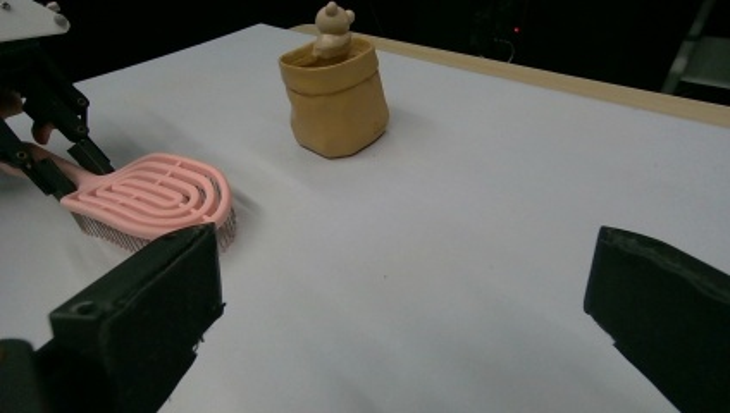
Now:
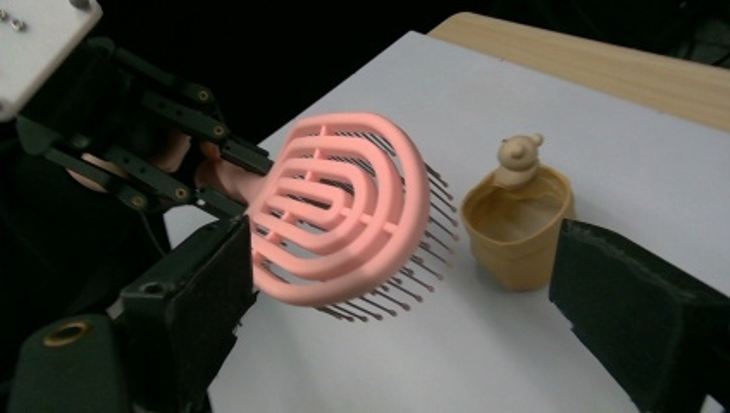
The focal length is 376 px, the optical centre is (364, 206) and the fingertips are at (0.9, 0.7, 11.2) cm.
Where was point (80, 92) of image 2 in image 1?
out of view
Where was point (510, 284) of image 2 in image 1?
[327, 147]
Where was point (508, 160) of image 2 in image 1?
[323, 19]
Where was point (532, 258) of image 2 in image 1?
[344, 99]
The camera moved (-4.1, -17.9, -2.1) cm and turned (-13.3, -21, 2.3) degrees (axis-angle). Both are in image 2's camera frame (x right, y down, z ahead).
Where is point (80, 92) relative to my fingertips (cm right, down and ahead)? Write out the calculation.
Same point in image 1: out of view, so can't triangulate
Depth by eye ≈ 19.6 cm
Right of the camera ≈ -15.0 cm
Down from the camera ≈ -6.0 cm
From the fingertips = (right, down, depth) − fingertips = (-15.0, -6.0, 19.6) − (0.9, 0.7, 11.2) = (-15.9, -6.7, 8.4) cm
Between the fingers? no
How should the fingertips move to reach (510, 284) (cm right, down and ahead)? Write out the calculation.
Same point in image 1: (327, 147)
Lens distortion: small
Corrected for the turn = (327, 147) rotated by (13.3, 21, -2.3) degrees = (466, 47)
Parallax in y = 47 − 284 = -237 px
Pixels from centre = 47 − 206 = -159 px
Depth = (focal length × move down − pixels from centre × move ahead) ÷ parallax = (376 × (-17.9) − (-159) × (-2.1)) ÷ (-237) = (-6730.4 − 333.9) ÷ (-237) = -7064.3 ÷ (-237) = 29.8 cm
Right of the camera ≈ 11.7 cm
Down from the camera ≈ 6.3 cm
From the fingertips = (right, down, depth) − fingertips = (11.7, 6.3, 29.8) − (0.9, 0.7, 11.2) = (10.8, 5.6, 18.6) cm
Between the fingers? no
